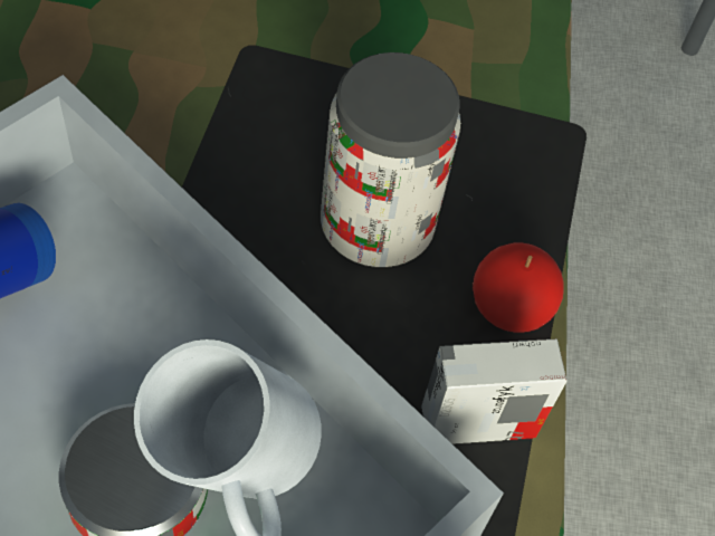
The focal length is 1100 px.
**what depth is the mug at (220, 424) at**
64.4 cm

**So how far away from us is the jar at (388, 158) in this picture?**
66.5 cm

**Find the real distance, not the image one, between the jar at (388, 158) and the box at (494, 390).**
15.3 cm

